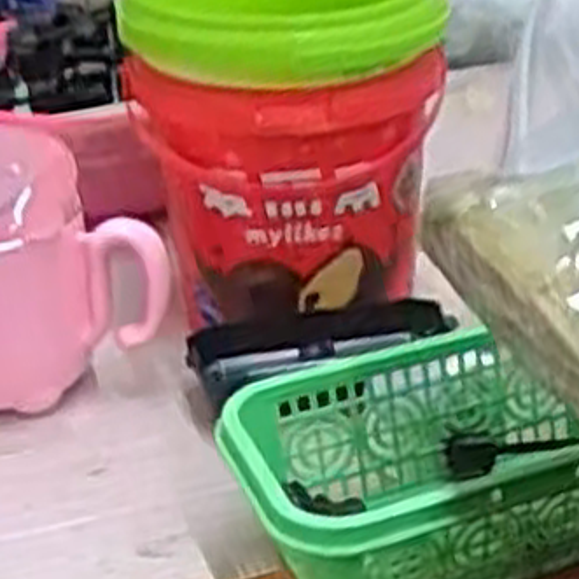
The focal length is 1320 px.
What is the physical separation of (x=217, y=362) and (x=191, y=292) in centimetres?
5.6

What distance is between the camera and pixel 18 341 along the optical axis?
0.549m

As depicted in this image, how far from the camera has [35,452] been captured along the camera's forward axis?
539 millimetres

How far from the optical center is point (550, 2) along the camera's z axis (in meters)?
0.548

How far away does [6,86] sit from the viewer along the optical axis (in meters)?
0.710

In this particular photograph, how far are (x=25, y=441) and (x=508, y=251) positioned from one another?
10.29 inches

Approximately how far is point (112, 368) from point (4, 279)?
0.221 feet

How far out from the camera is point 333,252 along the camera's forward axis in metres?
0.560

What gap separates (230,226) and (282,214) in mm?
26

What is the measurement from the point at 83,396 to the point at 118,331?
0.033 meters

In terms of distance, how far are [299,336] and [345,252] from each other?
43mm

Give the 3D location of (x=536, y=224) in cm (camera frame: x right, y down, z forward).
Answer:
(6.8, -1.8, 36.3)

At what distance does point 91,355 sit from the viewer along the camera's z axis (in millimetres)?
565

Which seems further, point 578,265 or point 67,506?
point 67,506

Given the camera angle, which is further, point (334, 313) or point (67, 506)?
point (334, 313)

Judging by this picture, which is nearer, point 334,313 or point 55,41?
point 334,313

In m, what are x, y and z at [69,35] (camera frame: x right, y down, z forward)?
(-0.112, -0.129, 0.707)

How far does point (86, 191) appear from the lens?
2.196 ft

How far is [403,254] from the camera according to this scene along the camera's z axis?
22.44 inches

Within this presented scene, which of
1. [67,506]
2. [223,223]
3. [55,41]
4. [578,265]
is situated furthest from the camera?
[55,41]

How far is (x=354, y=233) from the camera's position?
0.556 m

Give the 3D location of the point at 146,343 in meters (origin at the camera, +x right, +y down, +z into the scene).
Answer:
(-0.060, 0.023, 0.562)

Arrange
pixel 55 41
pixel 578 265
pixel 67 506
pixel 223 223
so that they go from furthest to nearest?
pixel 55 41 > pixel 223 223 > pixel 67 506 > pixel 578 265
